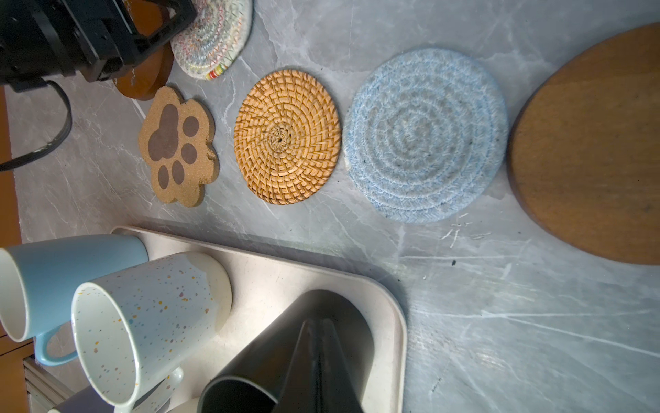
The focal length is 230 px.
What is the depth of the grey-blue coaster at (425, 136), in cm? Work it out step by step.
Physical size ≈ 10.5 cm
Opposite edges: (369, 77), (483, 191)
Size in the image = √((483 - 369)² + (191 - 77)²) = 161 px
Distance from the camera = focal length × physical size / size in the image = 230 × 10.5 / 161 = 15.0 cm
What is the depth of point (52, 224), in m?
0.41
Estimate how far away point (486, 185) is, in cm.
14.4
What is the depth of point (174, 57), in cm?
25.5
